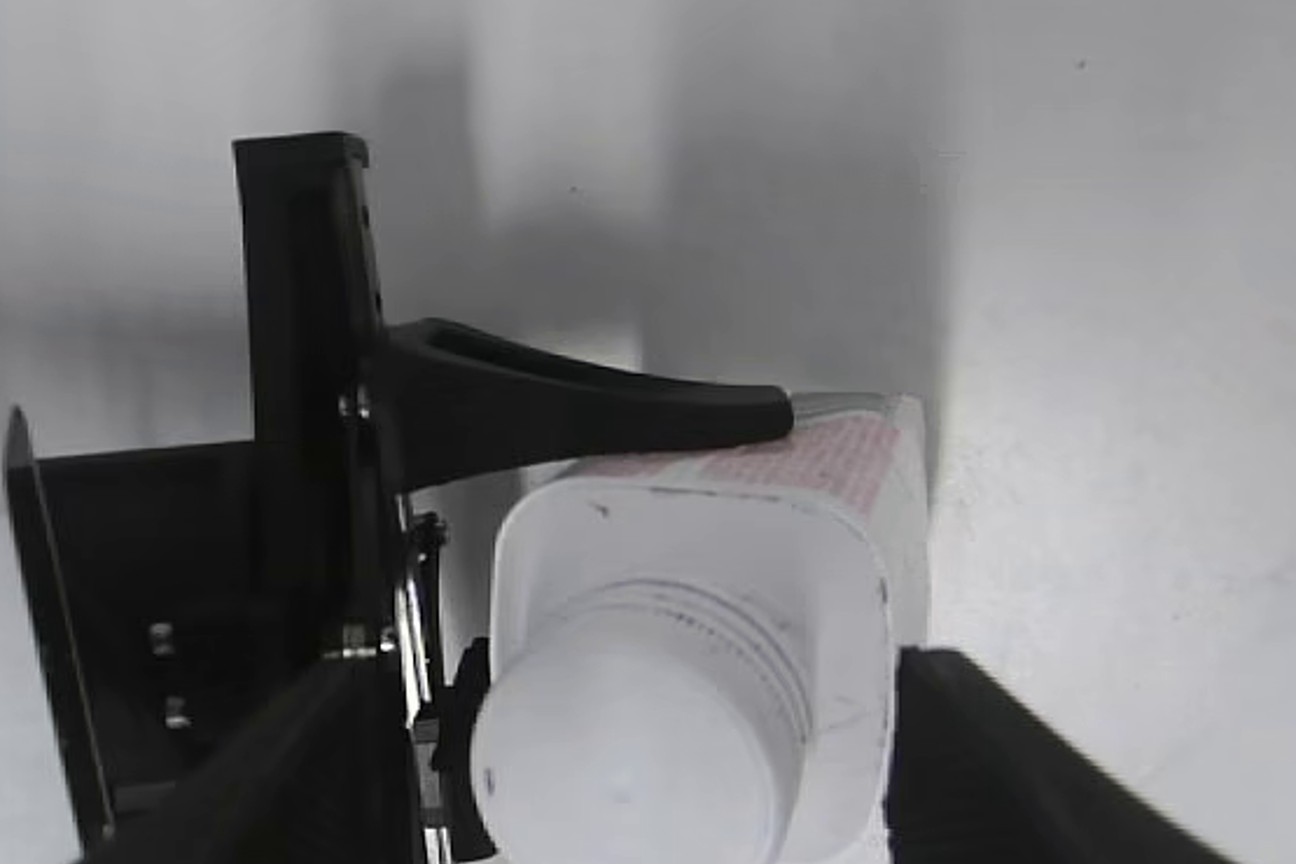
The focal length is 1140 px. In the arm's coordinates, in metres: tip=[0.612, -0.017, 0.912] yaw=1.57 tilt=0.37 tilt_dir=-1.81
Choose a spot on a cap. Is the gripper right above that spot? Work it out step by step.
Cap: at (631, 778)
Spot straight below the gripper: (661, 701)
Offset right in the picture ≈ -0.003 m
Offset up in the picture ≈ -0.011 m
Picture right, in the arm's axes = (cos(yaw), sin(yaw)) = (cos(1.57), sin(1.57)) = (0.001, 1.000)
Picture up, in the arm's axes = (-sin(yaw), cos(yaw)) = (-1.000, 0.001)
Move = offset right × picture right + offset up × picture up = -0.003 × (0.001, 1.000) + (-0.011) × (-1.000, 0.001) = (0.011, -0.003) m
Goal = tip + move = (0.612, -0.017) + (0.011, -0.003) = (0.623, -0.020) m
Distance to move = √(0.011² + (-0.003)²) = 0.011 m
Lined up (within 0.02 m)? 0.011 < 0.02, so yes
